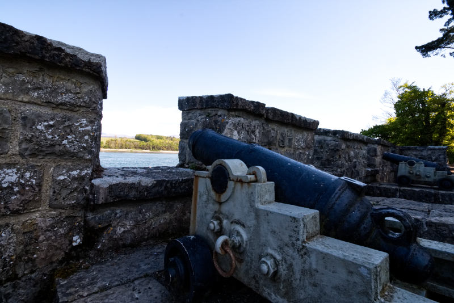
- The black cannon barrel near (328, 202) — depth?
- 136.5 cm.
